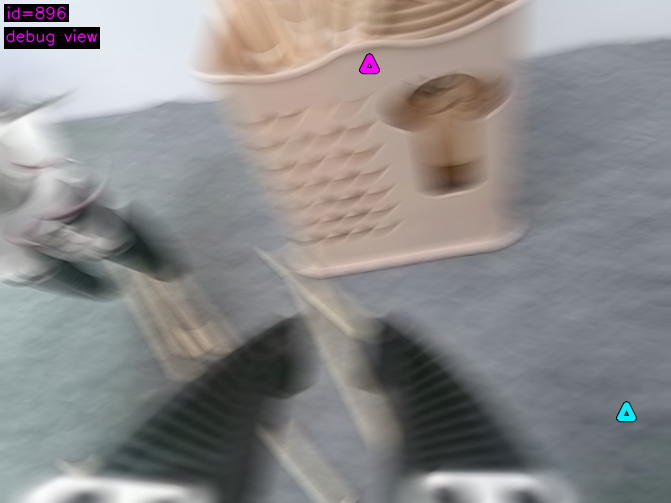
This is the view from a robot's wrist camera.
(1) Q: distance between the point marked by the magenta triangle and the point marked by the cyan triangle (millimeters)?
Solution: 203 millimetres
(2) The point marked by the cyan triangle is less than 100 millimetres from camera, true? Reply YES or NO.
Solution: NO
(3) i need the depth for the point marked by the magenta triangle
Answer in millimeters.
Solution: 214 millimetres
